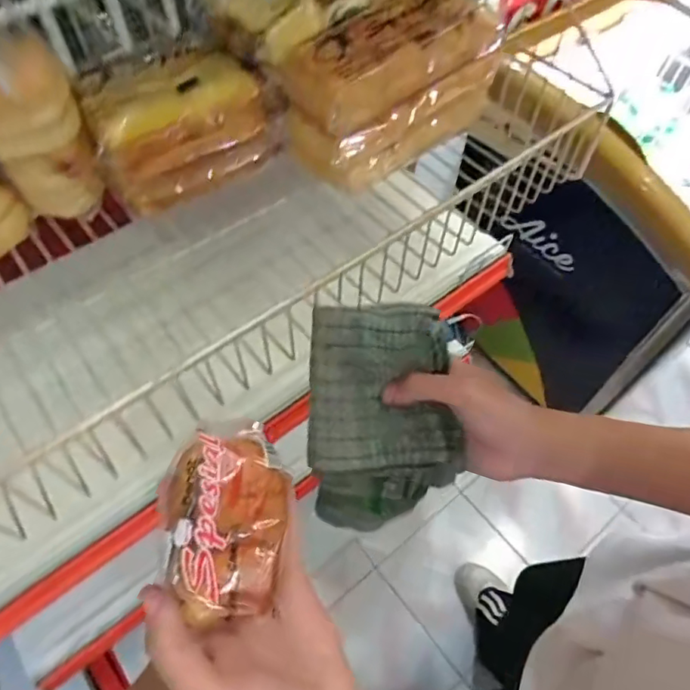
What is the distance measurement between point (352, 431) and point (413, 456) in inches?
1.83

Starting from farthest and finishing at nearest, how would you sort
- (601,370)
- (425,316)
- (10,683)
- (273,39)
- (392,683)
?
(601,370)
(392,683)
(10,683)
(273,39)
(425,316)

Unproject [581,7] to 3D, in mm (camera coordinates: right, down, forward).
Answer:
(477, -681, 1071)

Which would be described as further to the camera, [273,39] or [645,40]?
[645,40]

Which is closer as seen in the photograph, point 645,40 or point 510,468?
point 510,468

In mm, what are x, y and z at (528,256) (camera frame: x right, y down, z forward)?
(397, -191, 1155)

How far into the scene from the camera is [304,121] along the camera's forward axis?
0.56 m

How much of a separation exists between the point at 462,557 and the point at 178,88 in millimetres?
1153

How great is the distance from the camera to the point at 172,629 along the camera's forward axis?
0.25 metres

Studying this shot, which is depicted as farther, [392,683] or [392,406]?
[392,683]

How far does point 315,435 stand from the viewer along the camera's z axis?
37.5cm

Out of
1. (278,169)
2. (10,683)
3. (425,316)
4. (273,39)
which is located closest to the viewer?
(425,316)

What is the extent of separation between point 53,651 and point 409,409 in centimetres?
71.8

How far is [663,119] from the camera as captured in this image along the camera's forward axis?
1380 mm

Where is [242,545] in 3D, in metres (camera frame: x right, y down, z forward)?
(-0.054, 0.106, 0.286)

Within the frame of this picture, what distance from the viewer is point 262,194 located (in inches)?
25.19

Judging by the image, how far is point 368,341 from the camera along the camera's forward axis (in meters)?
0.37

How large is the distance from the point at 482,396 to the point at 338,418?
101mm

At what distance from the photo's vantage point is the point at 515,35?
102.4cm

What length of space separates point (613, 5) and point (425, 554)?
1.27 metres

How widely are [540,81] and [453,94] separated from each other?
46.8 centimetres

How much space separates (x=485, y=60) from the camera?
0.59 metres

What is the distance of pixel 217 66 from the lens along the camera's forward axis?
540 millimetres
